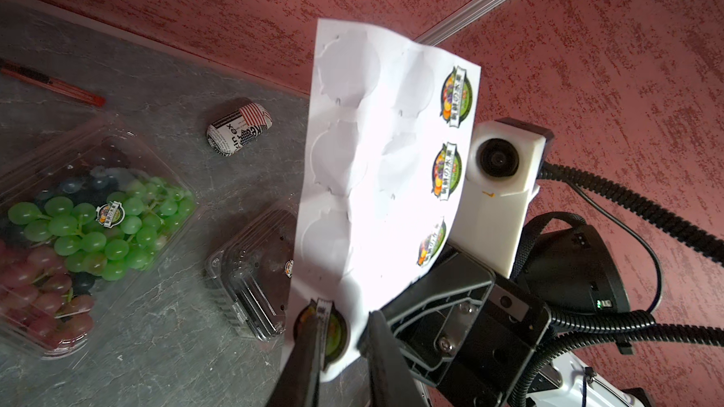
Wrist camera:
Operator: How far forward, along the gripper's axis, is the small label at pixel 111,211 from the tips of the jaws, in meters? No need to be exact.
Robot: 0.16
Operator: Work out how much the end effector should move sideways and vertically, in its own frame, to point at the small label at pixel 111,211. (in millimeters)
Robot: left: 231 / down: 70
